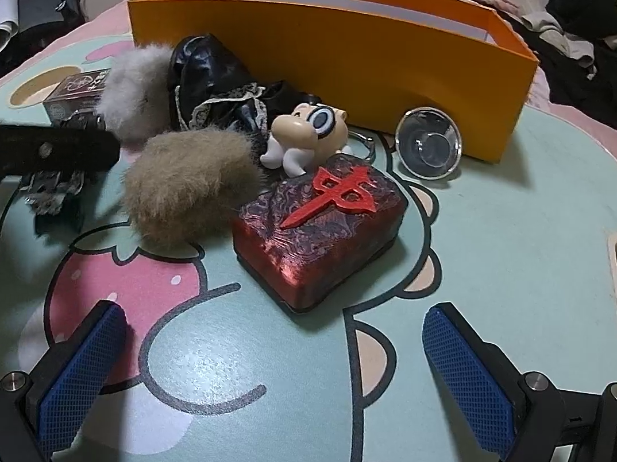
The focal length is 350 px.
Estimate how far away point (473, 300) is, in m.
0.119
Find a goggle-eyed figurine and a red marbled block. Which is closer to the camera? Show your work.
Goggle-eyed figurine: at (303, 142), depth: about 13.8 cm
Red marbled block: at (321, 233), depth: about 10.9 cm
Comparison: 10.9 < 13.8
Answer: red marbled block
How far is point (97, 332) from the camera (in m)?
0.089
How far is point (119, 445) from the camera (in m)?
0.083
